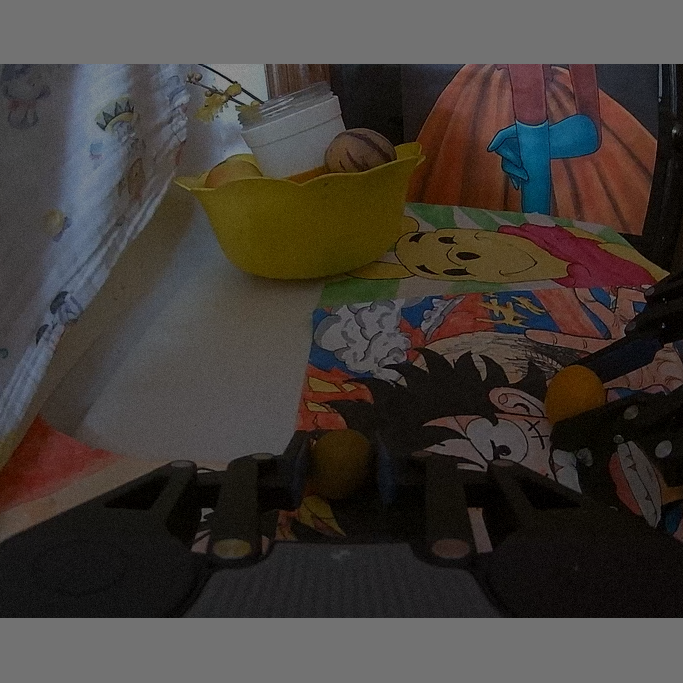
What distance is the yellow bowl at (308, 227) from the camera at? The yellow bowl at (308, 227) has a depth from the camera of 10.2 inches.
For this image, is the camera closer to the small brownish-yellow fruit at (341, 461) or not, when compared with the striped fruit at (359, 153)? Yes.
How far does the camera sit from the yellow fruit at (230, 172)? The yellow fruit at (230, 172) appears at a camera distance of 10.8 inches.
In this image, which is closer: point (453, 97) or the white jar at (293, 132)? Between point (453, 97) and the white jar at (293, 132), the one that comes first in depth is the white jar at (293, 132).
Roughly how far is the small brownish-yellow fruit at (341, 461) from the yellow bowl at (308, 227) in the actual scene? Measured point to point, the small brownish-yellow fruit at (341, 461) and the yellow bowl at (308, 227) are 7.0 inches apart.
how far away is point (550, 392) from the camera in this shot The camera is separated from point (550, 392) by 6.6 inches.
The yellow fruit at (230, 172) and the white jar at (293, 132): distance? The direct distance between the yellow fruit at (230, 172) and the white jar at (293, 132) works out to 2.6 inches.
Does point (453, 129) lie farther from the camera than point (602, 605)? Yes.
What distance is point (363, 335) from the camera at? Looking through the camera, point (363, 335) is about 9.4 inches away.
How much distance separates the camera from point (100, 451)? From the viewpoint of this photo, point (100, 451) is 6.7 inches away.
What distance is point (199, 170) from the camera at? The camera is separated from point (199, 170) by 12.2 inches.
